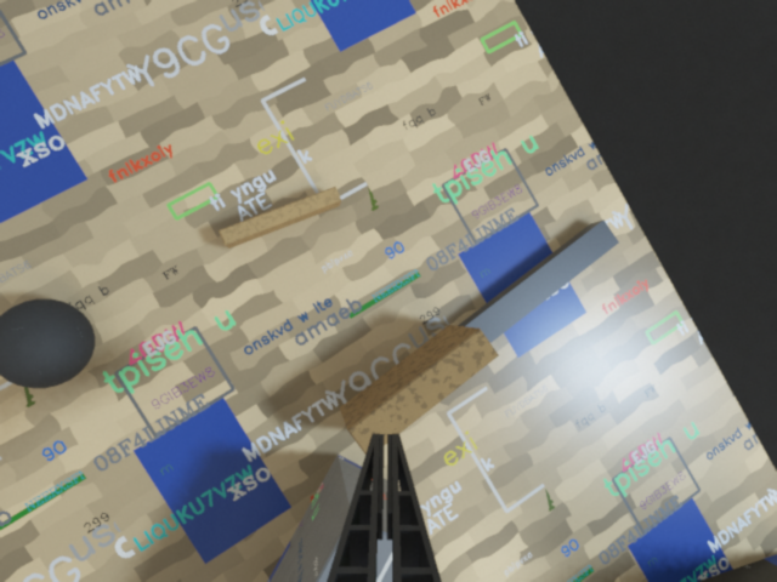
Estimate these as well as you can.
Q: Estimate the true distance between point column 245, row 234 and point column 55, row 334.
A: 3.8 in
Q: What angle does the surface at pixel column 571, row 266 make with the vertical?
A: 90 deg
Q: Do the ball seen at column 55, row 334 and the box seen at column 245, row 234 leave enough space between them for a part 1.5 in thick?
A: yep
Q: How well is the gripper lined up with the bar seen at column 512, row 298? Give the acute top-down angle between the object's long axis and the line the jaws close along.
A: 37 deg
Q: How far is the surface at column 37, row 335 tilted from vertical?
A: 68 deg
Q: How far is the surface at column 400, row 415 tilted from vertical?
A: 90 deg
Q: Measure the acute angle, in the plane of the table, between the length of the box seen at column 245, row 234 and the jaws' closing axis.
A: 24 deg
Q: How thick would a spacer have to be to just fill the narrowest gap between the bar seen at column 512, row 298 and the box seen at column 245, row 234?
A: 3.8 in
